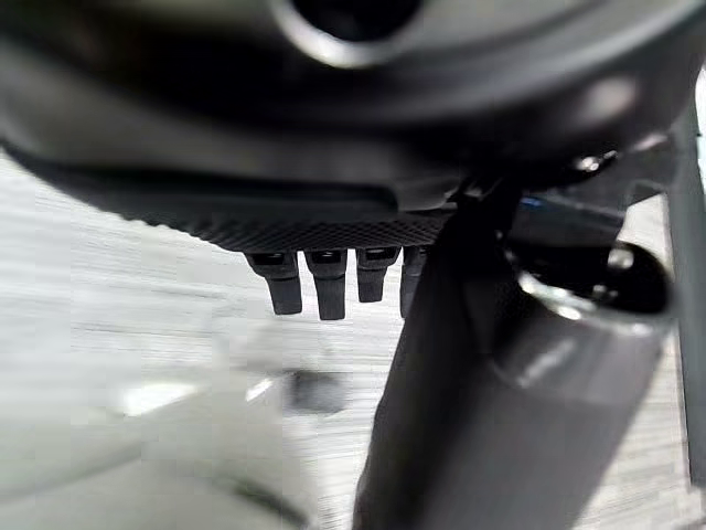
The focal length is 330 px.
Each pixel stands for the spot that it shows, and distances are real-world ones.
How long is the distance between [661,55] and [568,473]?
62 mm

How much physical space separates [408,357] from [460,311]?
17 millimetres

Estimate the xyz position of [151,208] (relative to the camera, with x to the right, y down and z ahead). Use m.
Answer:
(-0.041, -0.013, 0.064)

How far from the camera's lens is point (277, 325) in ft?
1.868

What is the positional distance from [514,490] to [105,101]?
0.088 meters

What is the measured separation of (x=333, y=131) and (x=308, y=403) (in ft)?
1.871

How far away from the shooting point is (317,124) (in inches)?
1.94

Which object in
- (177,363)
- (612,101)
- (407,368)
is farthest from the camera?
(177,363)

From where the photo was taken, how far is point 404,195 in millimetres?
63

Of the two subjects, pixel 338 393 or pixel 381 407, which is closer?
pixel 381 407

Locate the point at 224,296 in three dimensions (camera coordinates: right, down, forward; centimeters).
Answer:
(-23.3, 2.9, 54.5)

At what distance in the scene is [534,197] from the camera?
2.05 inches

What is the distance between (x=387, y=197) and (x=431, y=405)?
0.129 ft

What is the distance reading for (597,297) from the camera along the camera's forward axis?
4.8cm

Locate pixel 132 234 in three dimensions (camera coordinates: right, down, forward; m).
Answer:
(-0.353, -0.066, 0.506)

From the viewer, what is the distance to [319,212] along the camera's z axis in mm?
69

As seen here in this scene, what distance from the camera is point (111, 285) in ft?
1.583

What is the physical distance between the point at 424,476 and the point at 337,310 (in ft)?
0.471

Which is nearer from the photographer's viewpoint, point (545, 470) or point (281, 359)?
point (545, 470)

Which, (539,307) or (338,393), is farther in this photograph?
(338,393)

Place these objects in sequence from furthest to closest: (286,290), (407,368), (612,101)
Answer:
(286,290) > (407,368) > (612,101)

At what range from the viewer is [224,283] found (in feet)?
1.801

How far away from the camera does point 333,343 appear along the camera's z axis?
59.8cm
